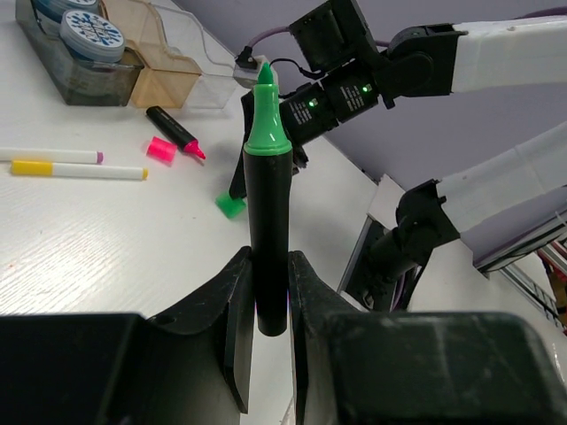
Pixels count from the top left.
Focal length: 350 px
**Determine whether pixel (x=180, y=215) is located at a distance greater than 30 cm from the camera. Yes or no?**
yes

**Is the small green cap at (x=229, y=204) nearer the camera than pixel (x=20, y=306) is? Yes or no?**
no

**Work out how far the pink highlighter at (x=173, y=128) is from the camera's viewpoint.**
44.8 cm

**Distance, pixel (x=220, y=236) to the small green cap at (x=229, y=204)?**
4.6 cm

